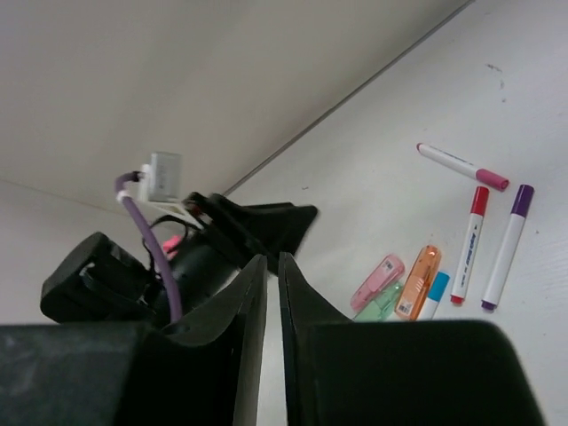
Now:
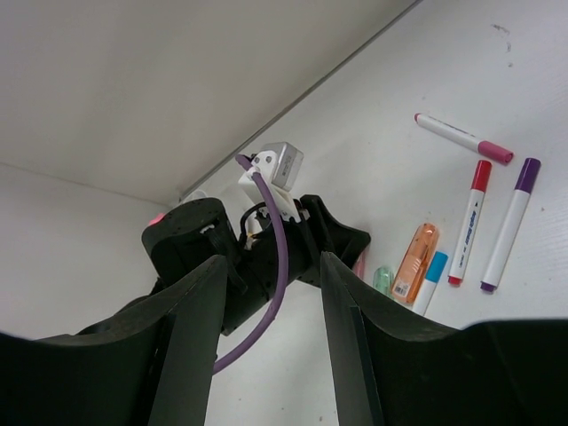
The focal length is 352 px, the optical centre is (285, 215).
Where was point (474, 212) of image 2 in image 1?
[473, 235]
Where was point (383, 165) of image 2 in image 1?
[388, 191]
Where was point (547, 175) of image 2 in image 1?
[540, 200]
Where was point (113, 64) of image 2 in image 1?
[135, 94]
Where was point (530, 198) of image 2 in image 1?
[525, 221]
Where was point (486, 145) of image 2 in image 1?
[483, 172]
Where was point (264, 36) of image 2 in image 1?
[276, 71]
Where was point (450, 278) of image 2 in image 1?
[452, 297]
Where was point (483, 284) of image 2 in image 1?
[484, 303]
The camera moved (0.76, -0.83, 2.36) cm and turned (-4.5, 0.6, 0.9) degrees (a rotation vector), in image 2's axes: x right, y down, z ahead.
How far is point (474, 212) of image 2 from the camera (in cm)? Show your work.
In image 1: (473, 235)
Lens distortion: small
With the camera's turn undone = (473, 235) rotated by (4.5, -0.6, -0.9) degrees = (468, 204)
Disparity in y = 204 - 212 = -8 px, too small to triangulate
Estimated depth ~ 33.3 cm
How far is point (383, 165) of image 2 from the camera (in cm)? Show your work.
In image 1: (388, 191)
Lens distortion: small
With the camera's turn undone = (388, 191) rotated by (4.5, -0.6, -0.9) degrees = (384, 162)
Disparity in y = 162 - 165 = -3 px, too small to triangulate
Estimated depth ~ 43.7 cm
